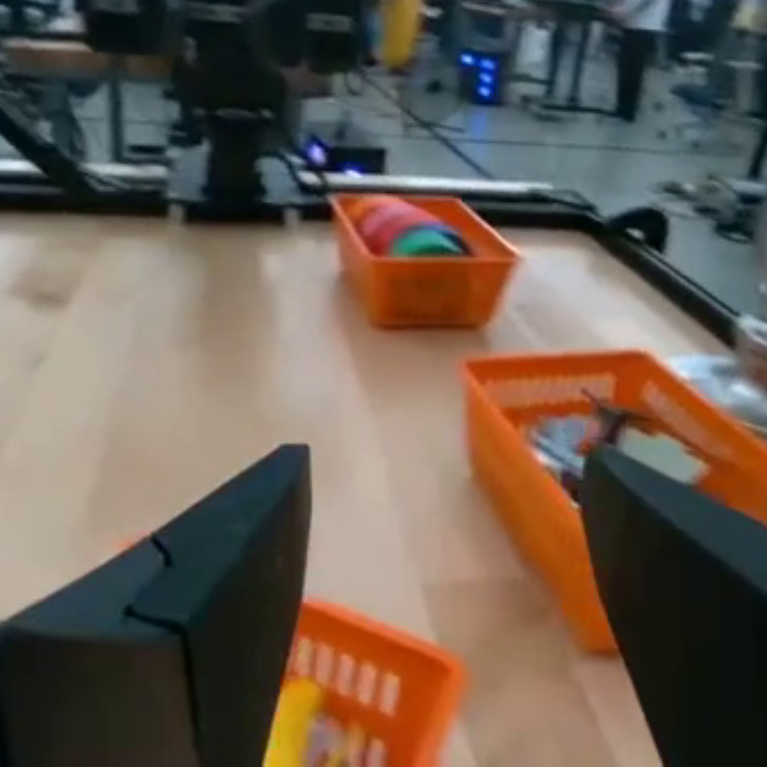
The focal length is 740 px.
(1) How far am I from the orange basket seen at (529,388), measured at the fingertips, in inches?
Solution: The gap is 10.9 inches.
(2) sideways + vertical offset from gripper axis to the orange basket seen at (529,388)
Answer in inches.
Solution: It's 2.5 inches right and 3.6 inches down in the gripper's frame.
